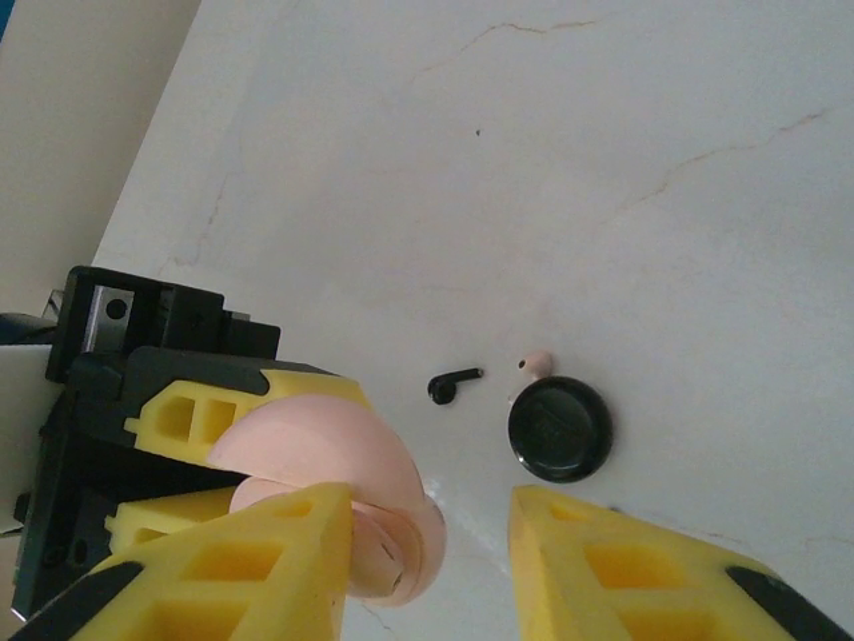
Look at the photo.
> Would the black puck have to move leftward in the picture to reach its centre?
yes
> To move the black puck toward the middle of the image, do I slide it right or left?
left
